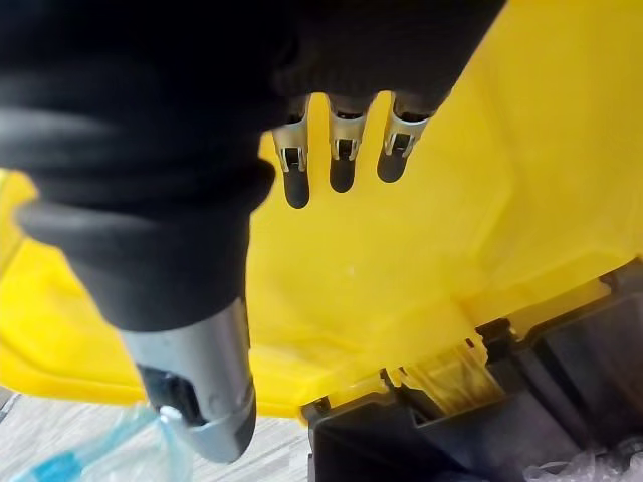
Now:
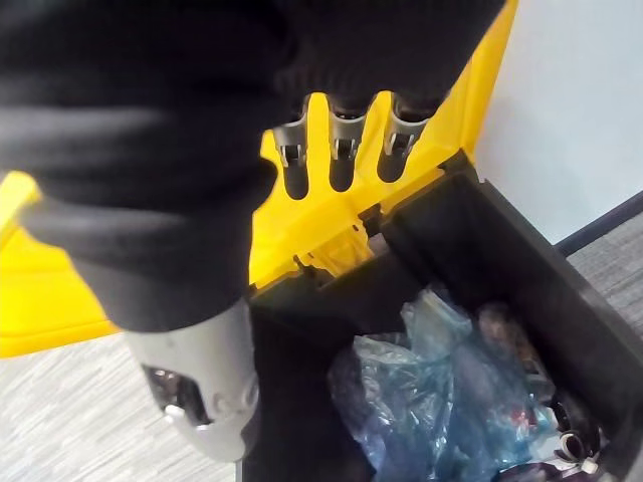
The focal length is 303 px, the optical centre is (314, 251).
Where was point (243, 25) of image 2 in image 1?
on the gripper
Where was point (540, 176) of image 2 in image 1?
out of view
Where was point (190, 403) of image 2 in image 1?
on the gripper
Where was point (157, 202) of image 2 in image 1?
on the gripper
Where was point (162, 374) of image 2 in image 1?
on the gripper
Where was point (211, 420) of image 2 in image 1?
on the gripper
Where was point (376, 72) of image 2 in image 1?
on the gripper
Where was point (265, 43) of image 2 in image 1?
on the gripper
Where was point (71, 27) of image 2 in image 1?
on the gripper
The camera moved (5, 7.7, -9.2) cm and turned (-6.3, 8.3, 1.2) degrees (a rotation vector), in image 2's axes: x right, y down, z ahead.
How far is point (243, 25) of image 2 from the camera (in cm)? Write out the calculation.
Match in image 1: it moves with the camera, so can't triangulate
Estimated depth: about 4.3 cm
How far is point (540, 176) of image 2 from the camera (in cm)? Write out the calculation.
Match in image 1: out of view, so can't triangulate
Estimated depth: about 39.7 cm
